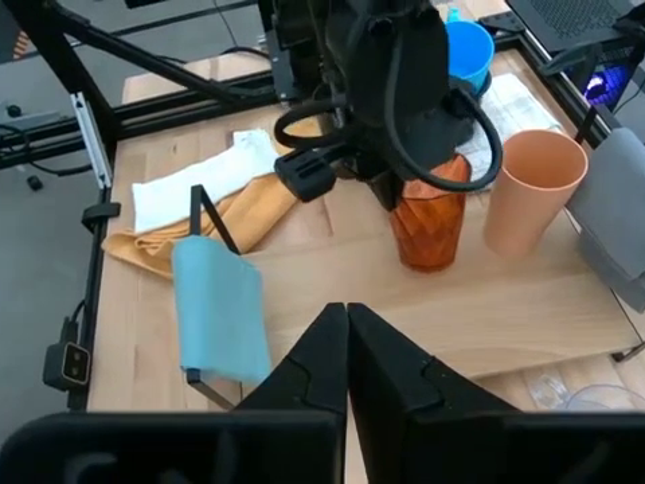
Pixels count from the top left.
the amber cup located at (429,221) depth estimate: 418 mm
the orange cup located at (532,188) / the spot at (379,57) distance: 228 mm
